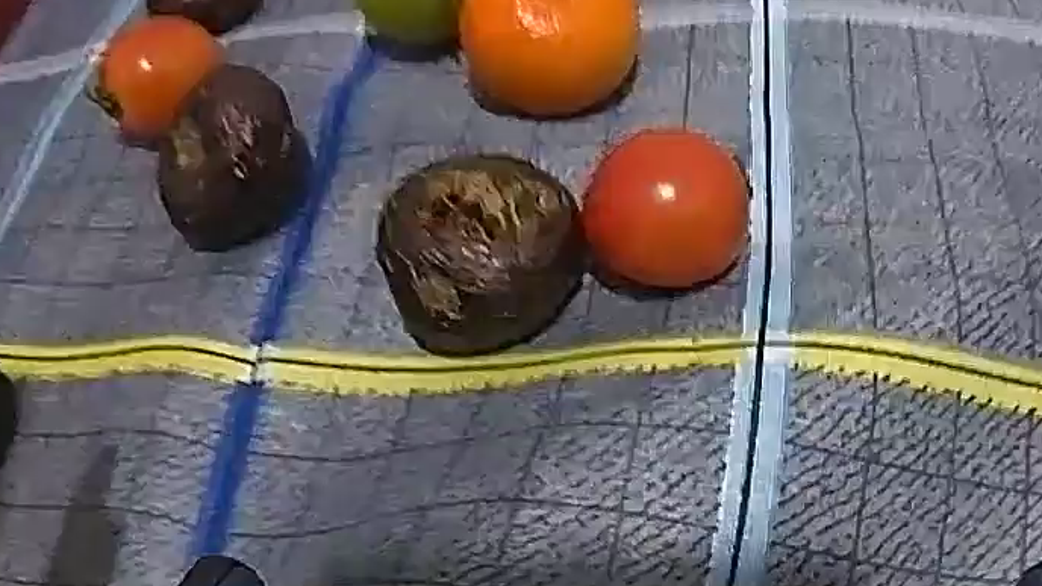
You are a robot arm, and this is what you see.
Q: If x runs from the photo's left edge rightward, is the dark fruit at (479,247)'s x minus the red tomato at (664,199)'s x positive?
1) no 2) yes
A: 1) no
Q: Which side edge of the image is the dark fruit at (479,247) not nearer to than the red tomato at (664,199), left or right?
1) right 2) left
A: 1) right
